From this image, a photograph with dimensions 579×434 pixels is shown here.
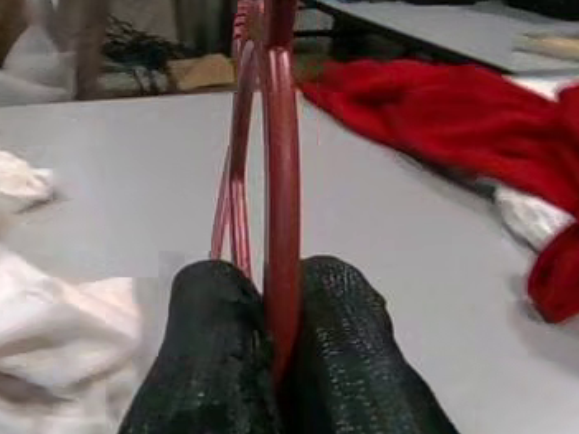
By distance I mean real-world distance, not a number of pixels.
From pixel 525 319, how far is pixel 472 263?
0.199 ft

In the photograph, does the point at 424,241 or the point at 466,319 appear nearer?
the point at 466,319

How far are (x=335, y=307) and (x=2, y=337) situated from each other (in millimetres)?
199

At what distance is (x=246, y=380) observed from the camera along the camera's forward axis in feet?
0.213

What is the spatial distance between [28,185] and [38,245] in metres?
0.074

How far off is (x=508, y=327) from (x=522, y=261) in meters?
0.076

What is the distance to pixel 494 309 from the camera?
0.377 metres

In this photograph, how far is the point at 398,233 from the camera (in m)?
0.456

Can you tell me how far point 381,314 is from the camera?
81 millimetres

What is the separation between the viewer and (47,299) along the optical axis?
26.3cm

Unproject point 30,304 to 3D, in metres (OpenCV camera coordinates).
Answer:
(-0.103, 0.035, 0.255)

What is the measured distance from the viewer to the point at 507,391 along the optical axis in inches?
12.45

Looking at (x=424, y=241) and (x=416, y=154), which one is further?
(x=416, y=154)

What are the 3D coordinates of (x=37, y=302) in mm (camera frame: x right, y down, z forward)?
(-101, 35, 257)

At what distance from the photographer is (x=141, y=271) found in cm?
39.7

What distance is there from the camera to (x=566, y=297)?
0.364 m

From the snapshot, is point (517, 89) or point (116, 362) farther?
point (517, 89)

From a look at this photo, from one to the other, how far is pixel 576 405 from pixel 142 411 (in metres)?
0.290

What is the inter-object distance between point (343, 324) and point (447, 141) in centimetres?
49.9

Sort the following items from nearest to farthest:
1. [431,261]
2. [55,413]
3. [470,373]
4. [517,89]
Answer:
[55,413], [470,373], [431,261], [517,89]

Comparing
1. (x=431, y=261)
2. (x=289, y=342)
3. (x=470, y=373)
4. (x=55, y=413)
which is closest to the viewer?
(x=289, y=342)

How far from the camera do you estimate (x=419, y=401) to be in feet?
0.218

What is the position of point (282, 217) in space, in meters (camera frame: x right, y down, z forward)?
(-0.001, 0.000, 0.078)
